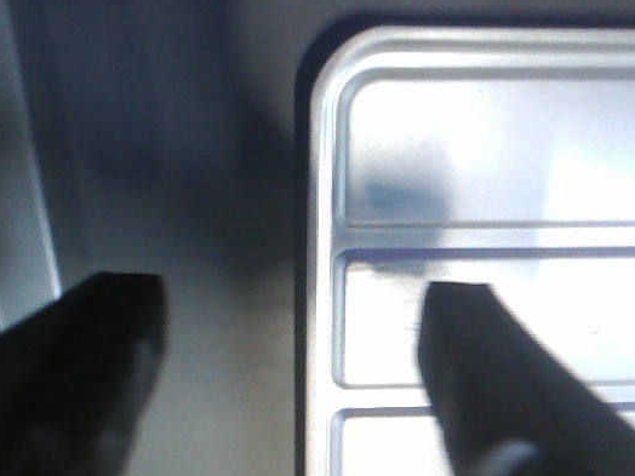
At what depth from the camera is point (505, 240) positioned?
0.150 m

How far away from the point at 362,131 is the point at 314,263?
0.035m

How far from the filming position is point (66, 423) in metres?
0.074

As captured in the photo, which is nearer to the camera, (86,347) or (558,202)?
(86,347)

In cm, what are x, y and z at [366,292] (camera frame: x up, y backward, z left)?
(-1.4, -15.2, -1.2)

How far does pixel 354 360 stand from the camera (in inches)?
6.22

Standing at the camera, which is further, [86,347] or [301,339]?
[301,339]

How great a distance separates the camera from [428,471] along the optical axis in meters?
0.172

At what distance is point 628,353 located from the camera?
6.42 inches

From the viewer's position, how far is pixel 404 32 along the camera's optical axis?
12.8 cm

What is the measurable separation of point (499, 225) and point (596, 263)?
27 mm

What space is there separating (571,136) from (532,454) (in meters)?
0.088

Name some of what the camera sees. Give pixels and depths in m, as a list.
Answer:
- grey tray [325,194]: 0.142 m

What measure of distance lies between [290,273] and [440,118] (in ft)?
0.174

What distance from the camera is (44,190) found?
5.53 inches

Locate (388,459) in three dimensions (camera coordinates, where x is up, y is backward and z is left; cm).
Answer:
(-6.0, -16.9, -1.9)

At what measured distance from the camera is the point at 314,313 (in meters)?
0.151
